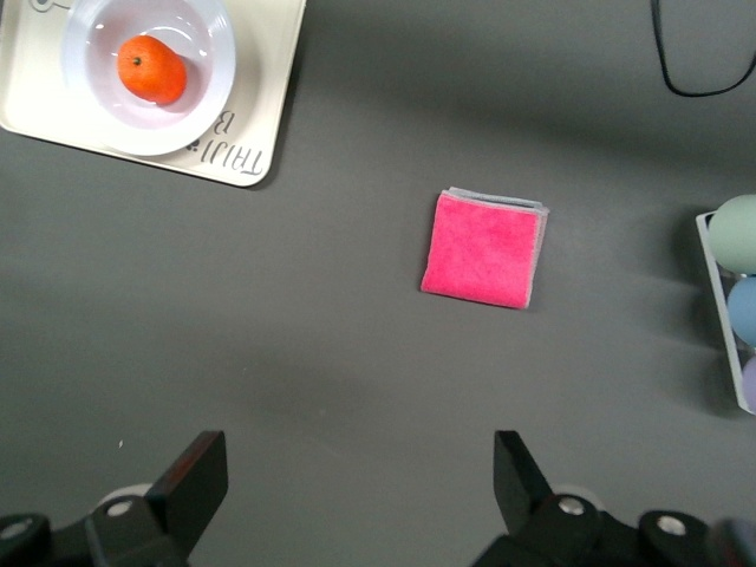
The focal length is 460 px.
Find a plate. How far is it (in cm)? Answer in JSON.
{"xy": [202, 109], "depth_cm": 55.4}
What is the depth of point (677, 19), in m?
0.492
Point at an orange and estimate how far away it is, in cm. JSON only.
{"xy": [151, 70], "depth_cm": 50.5}
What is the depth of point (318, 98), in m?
0.542
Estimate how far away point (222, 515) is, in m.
0.591
